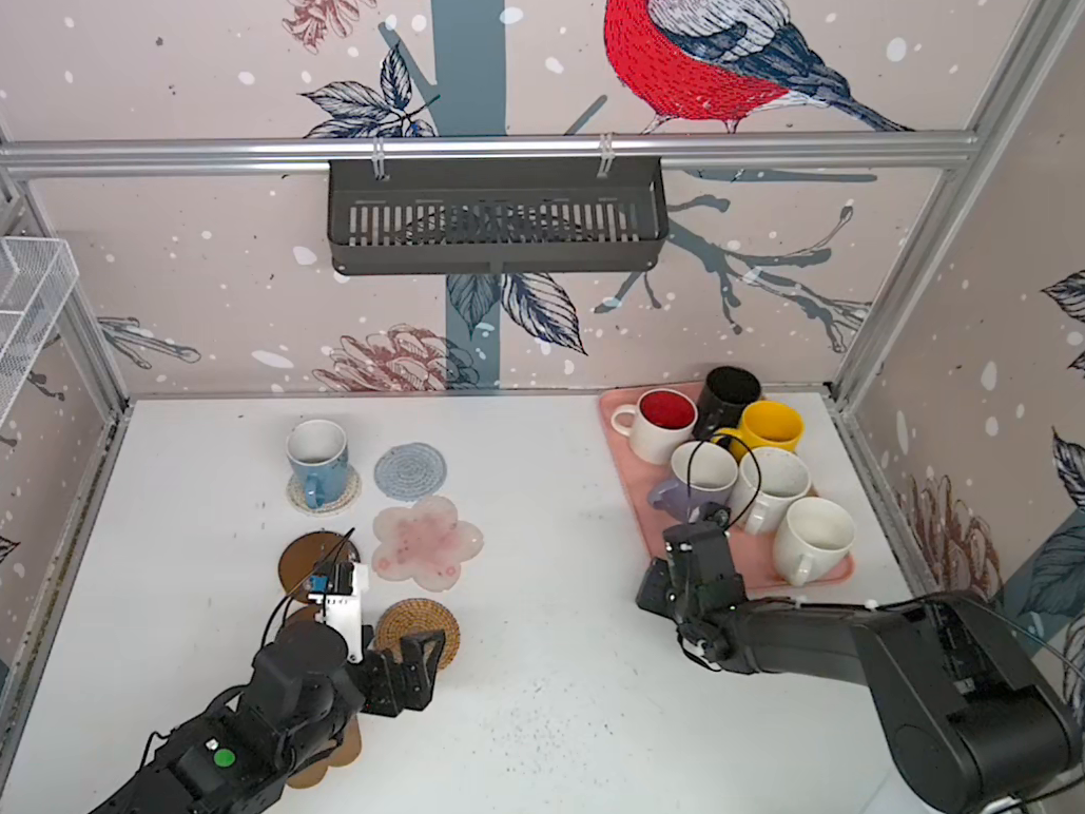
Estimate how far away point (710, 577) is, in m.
0.775
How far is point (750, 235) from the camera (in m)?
1.070
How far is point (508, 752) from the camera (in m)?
0.869
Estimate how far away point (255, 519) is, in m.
1.085
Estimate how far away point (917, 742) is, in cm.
49.4
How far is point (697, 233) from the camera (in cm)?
106.4
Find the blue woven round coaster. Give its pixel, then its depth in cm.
(411, 470), 112.6 cm
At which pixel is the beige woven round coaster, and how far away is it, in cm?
(354, 486), 111.8 cm
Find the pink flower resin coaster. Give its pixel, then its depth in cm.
(425, 542), 105.2 cm
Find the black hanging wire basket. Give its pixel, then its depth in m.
(387, 218), 1.085 m
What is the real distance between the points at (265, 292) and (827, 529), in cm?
83.7
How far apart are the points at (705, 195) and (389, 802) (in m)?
0.859
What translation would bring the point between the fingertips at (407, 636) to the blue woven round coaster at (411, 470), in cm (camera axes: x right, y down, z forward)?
-0.8, -16.7, 33.2
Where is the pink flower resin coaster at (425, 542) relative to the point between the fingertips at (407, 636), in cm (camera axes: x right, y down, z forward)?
1.3, -6.9, 25.8
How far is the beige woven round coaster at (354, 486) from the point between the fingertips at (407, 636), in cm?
36.6
